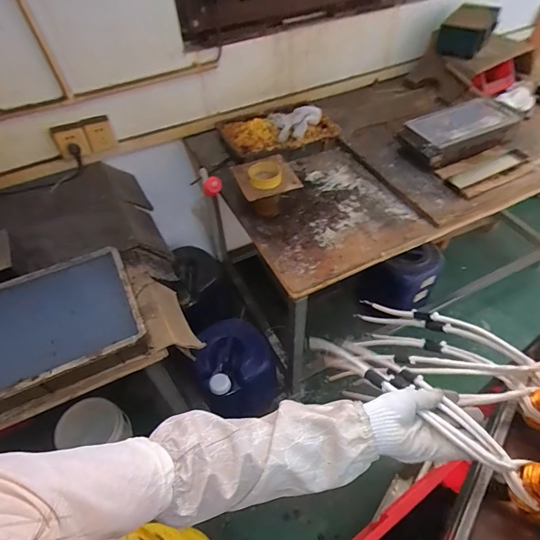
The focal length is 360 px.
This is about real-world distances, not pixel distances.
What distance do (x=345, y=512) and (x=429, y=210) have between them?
101.9 centimetres

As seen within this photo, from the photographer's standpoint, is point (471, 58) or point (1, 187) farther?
point (471, 58)

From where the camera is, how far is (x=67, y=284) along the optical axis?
2.789 feet

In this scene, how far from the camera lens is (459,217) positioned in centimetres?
104.8

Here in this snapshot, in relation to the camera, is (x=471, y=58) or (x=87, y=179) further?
(x=471, y=58)

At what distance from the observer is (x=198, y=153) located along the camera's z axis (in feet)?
4.44

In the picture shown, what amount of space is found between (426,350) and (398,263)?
36.88 inches

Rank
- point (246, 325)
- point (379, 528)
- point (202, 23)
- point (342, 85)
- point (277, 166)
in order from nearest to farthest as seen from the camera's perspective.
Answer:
point (379, 528)
point (277, 166)
point (202, 23)
point (246, 325)
point (342, 85)

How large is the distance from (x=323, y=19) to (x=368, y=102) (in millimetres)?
319

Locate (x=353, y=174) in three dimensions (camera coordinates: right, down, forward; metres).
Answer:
(0.273, -0.302, 1.218)

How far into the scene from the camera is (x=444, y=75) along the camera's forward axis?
4.797ft

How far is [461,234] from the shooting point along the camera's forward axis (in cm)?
199.0

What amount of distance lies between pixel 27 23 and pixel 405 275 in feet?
4.60

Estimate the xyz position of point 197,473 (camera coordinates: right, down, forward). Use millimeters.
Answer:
(-72, 203, 342)

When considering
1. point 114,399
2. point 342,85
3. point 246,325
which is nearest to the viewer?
point 114,399

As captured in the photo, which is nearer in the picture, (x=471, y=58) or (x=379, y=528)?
(x=379, y=528)

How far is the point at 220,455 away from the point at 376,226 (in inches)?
32.59

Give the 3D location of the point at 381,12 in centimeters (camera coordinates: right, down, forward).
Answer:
(42.7, -97.0, 150.0)

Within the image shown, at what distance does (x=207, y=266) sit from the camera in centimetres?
152.6

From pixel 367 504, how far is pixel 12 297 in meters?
1.21

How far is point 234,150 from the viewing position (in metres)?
1.22

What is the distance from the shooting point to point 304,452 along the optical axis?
15.02 inches

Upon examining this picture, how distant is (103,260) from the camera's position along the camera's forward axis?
2.883 feet
